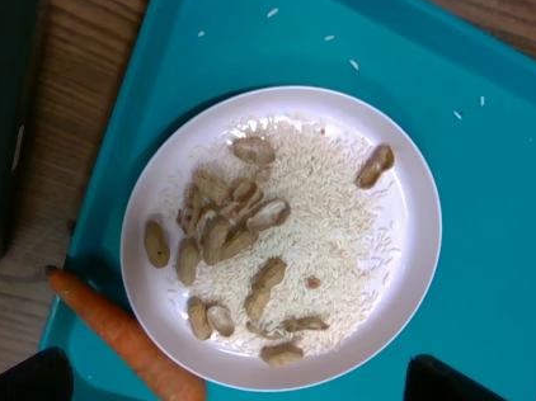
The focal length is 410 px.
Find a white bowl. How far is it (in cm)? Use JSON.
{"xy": [240, 371], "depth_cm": 26.4}
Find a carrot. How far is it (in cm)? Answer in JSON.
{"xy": [178, 387], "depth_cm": 24.6}
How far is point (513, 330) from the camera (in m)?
0.30
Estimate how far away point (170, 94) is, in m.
0.22
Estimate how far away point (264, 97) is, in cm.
21.3
